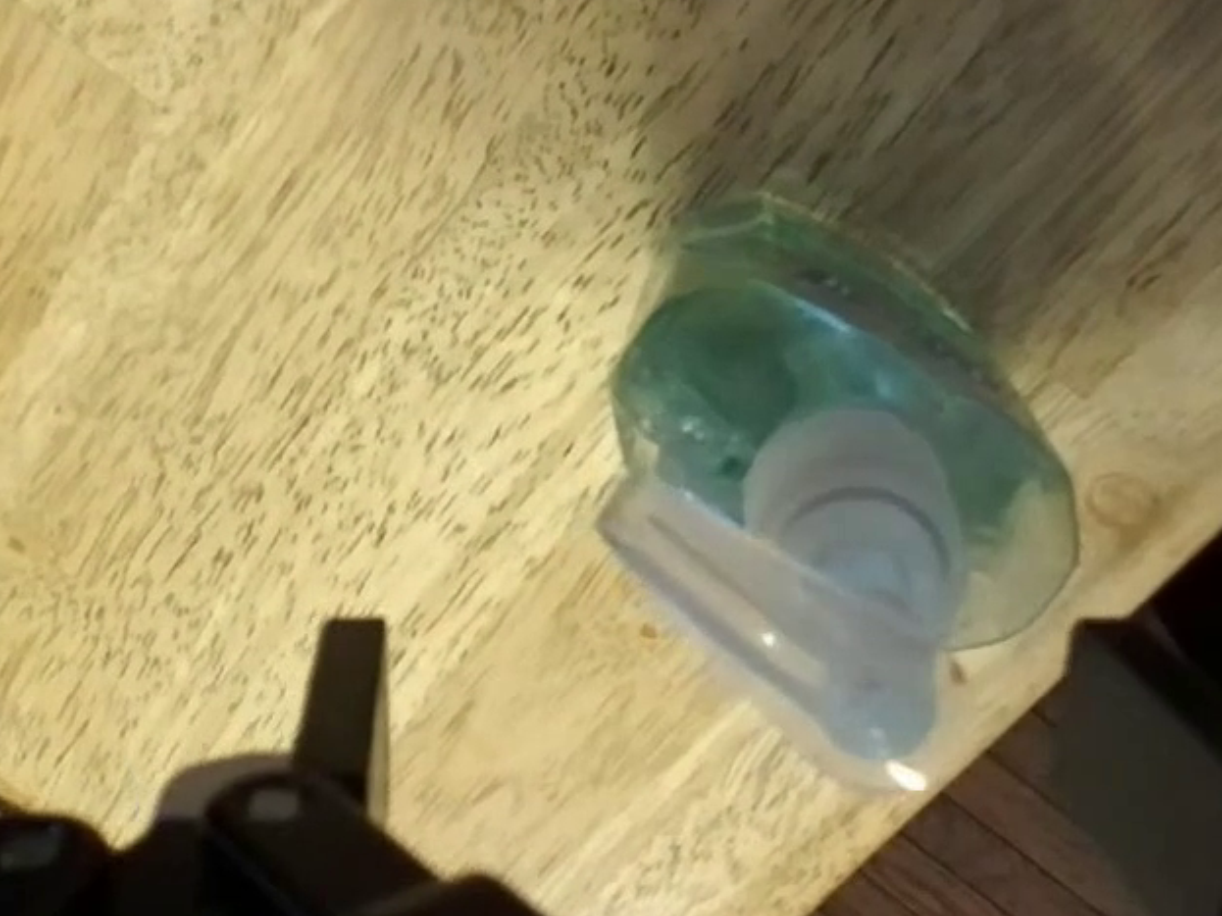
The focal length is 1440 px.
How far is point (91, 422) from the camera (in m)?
0.338
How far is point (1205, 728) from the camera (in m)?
0.133
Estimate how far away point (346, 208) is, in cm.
31.2
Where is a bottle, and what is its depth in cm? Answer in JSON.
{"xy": [840, 505], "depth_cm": 17.4}
